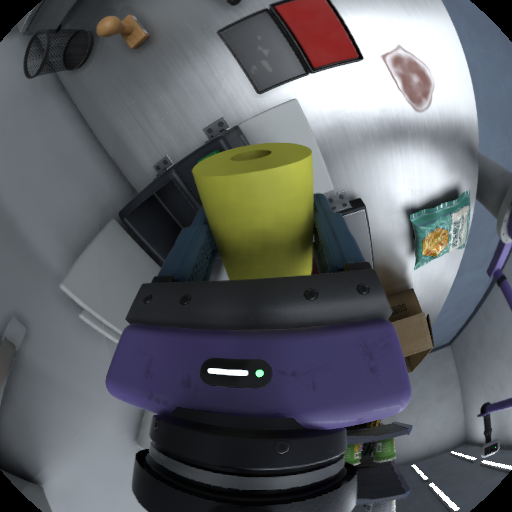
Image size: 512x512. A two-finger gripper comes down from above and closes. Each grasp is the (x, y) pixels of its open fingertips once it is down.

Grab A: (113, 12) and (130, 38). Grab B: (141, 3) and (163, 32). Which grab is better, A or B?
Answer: A

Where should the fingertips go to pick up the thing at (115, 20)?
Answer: [[100, 45], [135, 9]]

